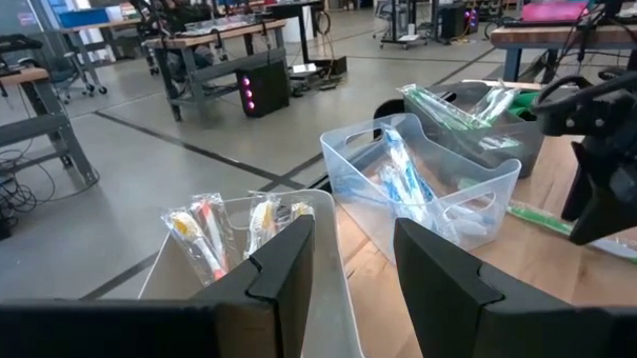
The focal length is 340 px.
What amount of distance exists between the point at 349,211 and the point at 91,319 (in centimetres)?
38.3

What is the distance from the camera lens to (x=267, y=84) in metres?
3.563

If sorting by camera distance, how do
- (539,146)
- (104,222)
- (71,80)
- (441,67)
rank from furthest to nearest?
1. (71,80)
2. (441,67)
3. (104,222)
4. (539,146)

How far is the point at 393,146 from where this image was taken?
0.451 metres

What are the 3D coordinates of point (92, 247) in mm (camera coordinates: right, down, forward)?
(-1242, 379, 1883)

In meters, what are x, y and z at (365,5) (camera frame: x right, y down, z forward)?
(1.016, -3.687, 7.205)

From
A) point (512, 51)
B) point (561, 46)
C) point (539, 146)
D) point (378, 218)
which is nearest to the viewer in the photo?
point (378, 218)

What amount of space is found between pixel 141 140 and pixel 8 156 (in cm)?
99.4

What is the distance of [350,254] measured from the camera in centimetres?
35.1

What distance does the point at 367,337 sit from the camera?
10.44 inches

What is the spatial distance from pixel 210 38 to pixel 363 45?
3.656 meters

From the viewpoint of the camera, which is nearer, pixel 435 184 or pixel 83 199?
pixel 435 184

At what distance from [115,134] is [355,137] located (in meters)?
3.880

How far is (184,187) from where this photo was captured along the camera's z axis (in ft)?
7.884

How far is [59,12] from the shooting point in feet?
15.698

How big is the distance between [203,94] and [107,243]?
208.8 centimetres

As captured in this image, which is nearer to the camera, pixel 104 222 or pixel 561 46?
pixel 561 46

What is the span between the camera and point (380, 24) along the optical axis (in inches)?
273.74

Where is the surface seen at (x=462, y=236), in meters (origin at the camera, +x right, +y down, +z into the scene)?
(0.138, 0.055, 0.323)

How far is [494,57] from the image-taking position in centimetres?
462.8

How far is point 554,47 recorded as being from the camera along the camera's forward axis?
1383 mm

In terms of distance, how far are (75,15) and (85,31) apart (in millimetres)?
420

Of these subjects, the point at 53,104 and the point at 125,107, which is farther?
the point at 125,107
